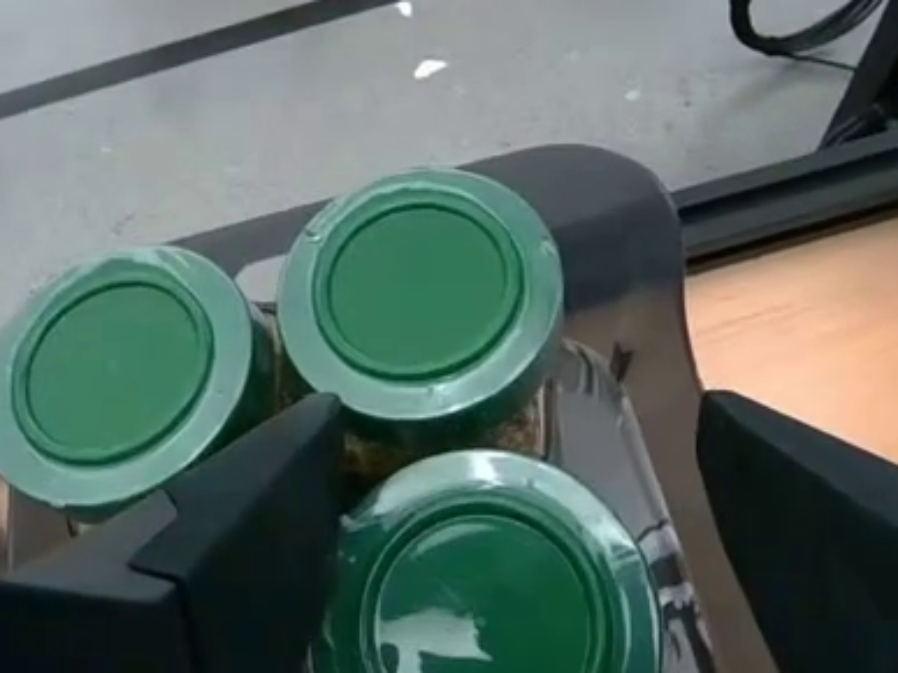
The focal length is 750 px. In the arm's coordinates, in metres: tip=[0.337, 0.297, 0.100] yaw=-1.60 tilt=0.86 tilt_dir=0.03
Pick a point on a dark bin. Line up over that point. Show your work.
Dark bin: at (636, 226)
Where the gripper would land: (511, 433)
Error right in the image ≈ 0.027 m
Error up in the image ≈ 0.050 m
Image right, in the arm's axes = (cos(yaw), sin(yaw)) = (cos(-1.60), sin(-1.60)) = (-0.029, -1.000)
Image up, in the arm's axes = (-sin(yaw), cos(yaw)) = (1.000, -0.029)
Move = error right × image right + error up × image up = 0.027 × (-0.029, -1.000) + 0.050 × (1.000, -0.029) = (0.049, -0.028) m
New position = tip + move = (0.337, 0.297) + (0.049, -0.028) = (0.386, 0.269) m
Length of the move = √(0.049² + (-0.028)²) = 0.056 m
Lined up before moving (within 0.02 m)? 0.056 ≥ 0.02, so no
